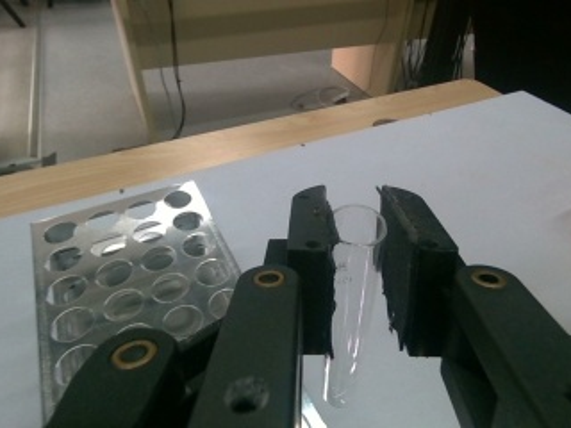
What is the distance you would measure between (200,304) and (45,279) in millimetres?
87

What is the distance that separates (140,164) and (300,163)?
183 millimetres

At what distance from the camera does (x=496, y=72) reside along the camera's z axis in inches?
51.59

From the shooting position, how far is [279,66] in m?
2.326

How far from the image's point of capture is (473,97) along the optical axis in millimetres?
603

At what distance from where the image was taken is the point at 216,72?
2250mm

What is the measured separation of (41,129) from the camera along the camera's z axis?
5.825 feet

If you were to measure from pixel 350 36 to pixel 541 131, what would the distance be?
128.8 cm

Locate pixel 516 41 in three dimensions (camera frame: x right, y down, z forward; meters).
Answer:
(0.748, -0.558, 1.194)

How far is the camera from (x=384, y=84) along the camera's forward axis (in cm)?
186.9

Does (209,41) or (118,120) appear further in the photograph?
(118,120)

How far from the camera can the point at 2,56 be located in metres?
2.390

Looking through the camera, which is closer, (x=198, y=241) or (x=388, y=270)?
(x=388, y=270)

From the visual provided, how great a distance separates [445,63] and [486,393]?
163.8 cm

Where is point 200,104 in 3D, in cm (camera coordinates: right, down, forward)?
(-41.3, -54.1, 194.2)

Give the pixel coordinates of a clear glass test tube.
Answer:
(352, 268)

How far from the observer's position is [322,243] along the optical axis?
0.272ft

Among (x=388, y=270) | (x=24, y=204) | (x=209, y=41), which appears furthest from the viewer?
(x=209, y=41)
